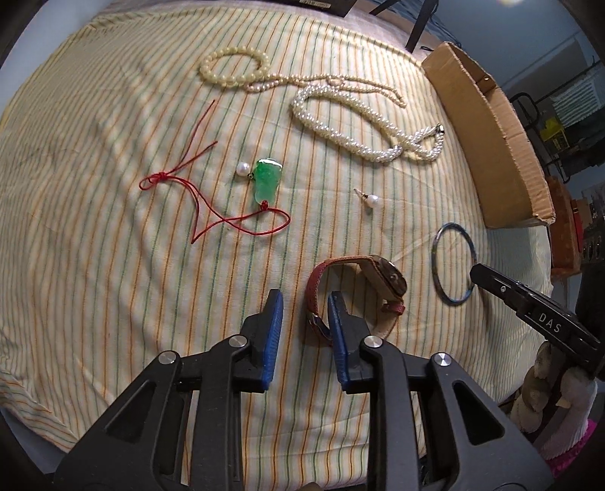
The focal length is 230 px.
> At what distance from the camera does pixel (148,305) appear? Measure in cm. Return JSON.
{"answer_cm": 10.2}
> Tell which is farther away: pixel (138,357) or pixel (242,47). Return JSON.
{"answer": "pixel (242,47)"}
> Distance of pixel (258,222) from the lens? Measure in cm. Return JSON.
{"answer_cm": 13.0}
